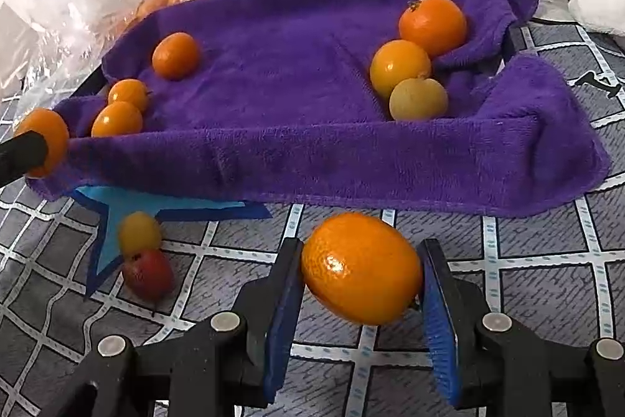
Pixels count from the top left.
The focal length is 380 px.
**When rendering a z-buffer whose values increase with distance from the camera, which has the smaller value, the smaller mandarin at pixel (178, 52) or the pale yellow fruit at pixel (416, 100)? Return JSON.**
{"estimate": "the pale yellow fruit"}

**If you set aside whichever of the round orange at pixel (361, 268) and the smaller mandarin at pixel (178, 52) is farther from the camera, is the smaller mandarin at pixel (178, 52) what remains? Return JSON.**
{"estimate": "no"}

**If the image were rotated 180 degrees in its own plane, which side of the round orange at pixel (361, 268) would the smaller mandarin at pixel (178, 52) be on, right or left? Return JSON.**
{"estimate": "right"}

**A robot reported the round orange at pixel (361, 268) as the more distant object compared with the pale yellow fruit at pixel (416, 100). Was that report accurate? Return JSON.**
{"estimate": "no"}

